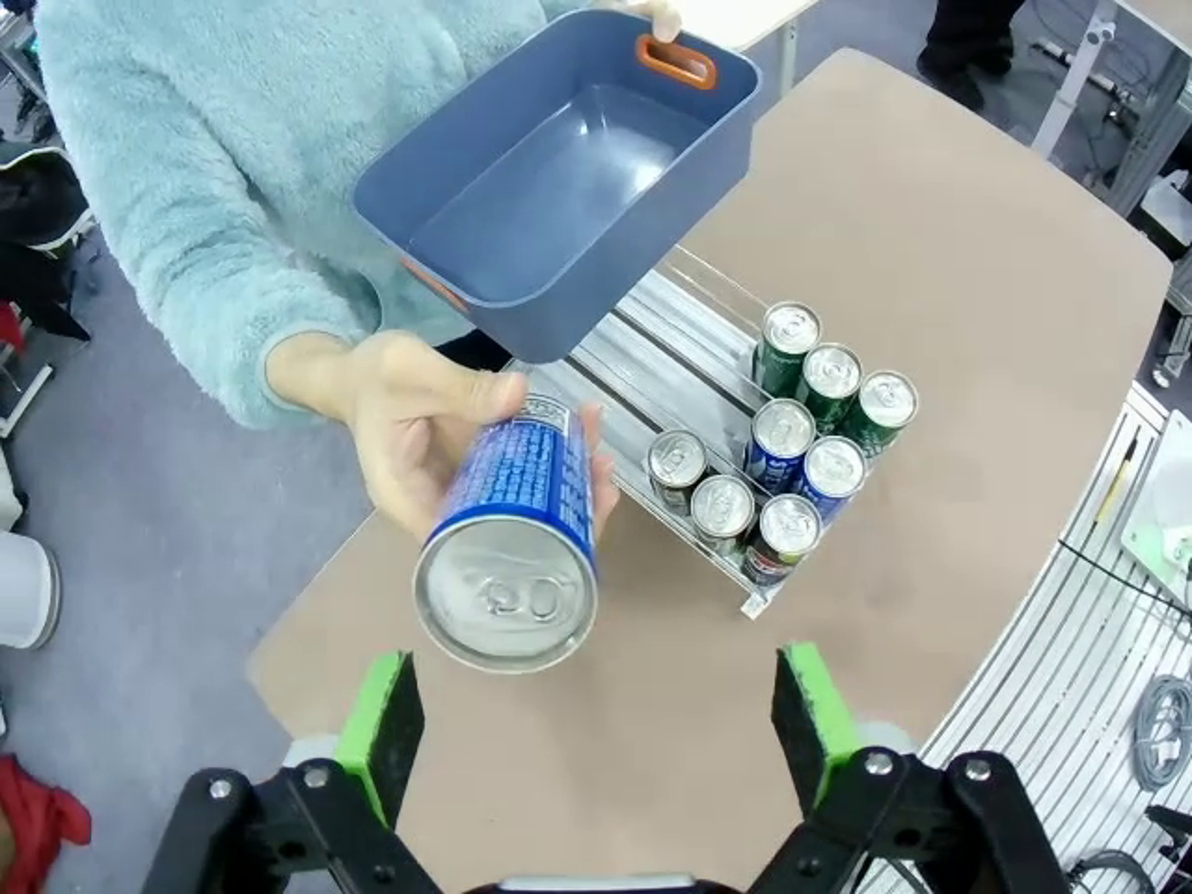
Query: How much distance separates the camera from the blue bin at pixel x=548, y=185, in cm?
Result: 52.4 cm
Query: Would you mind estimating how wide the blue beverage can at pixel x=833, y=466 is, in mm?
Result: 60 mm
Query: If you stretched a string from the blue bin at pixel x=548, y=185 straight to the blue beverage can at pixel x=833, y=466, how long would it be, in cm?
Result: 32.7 cm
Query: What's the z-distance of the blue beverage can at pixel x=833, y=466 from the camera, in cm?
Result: 51.6 cm
